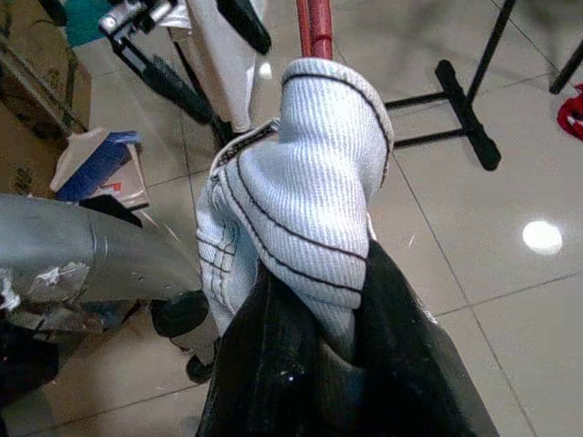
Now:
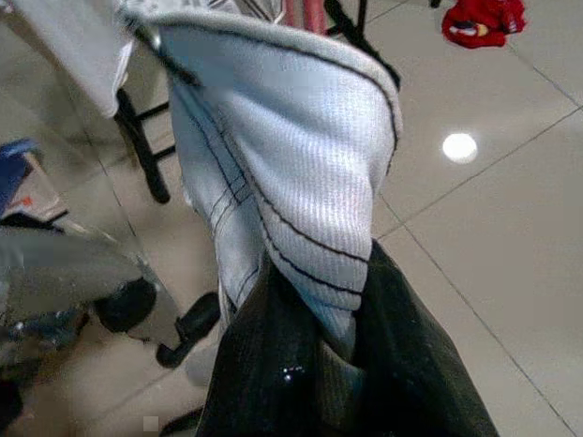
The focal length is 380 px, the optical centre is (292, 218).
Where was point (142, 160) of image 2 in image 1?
hidden
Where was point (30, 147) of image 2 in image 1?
[135, 140]
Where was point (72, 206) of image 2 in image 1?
[153, 202]
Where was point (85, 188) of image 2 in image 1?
[169, 187]
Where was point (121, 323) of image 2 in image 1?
[170, 329]
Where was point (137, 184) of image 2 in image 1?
hidden
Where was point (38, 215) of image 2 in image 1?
[123, 201]
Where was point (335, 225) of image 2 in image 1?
moved
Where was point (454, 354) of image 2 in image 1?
on the gripper
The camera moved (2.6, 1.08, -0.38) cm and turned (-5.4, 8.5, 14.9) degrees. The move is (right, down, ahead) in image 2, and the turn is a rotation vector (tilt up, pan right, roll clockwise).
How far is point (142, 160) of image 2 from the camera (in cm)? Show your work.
In image 1: hidden, so can't triangulate
Estimated depth ≈ 100.6 cm
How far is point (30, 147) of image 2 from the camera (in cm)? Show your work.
In image 1: (135, 140)
Lens distortion: small
With the camera's turn undone = (135, 140) rotated by (5.4, -8.5, -14.9) degrees = (39, 150)
Disparity in x = 39 − 30 = 9 px, too small to triangulate
Estimated depth ≈ 98.6 cm
